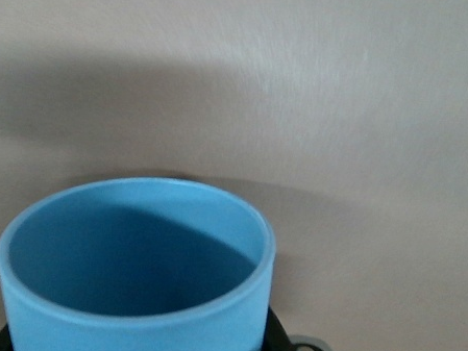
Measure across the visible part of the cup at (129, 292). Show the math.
Actual size: about 6.8 cm
Edge pixels: (2, 292), (270, 292)
Size in pixels = 270 - 2 = 268 px
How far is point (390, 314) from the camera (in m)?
0.173
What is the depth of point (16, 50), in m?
0.156
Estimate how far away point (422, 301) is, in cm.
17.1
